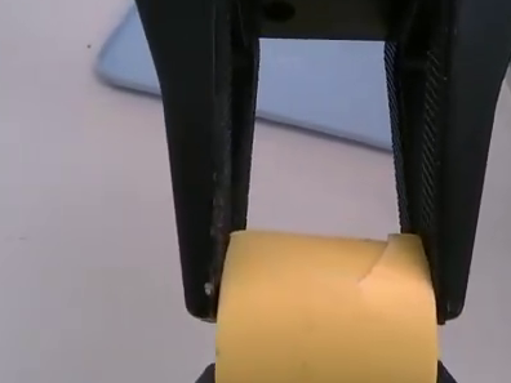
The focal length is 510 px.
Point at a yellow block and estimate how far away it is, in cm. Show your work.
Pixel: (325, 315)
Opposite edges: (216, 372), (436, 372)
Apparent size = 436 - 216 = 220 px
True size ≈ 3.2 cm
Distance = focal length · true size / apparent size = 510 · 3.2 / 220 = 7.4 cm
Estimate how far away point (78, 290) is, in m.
0.319
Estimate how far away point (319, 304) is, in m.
0.073
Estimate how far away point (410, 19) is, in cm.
10.8
